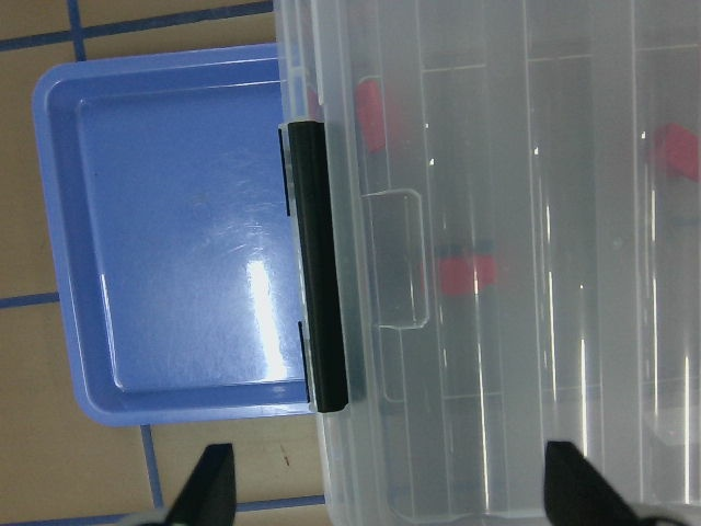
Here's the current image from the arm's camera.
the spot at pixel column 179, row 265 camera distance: 19 inches
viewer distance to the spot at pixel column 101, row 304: 19 inches
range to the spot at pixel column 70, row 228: 18 inches
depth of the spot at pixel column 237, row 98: 18 inches
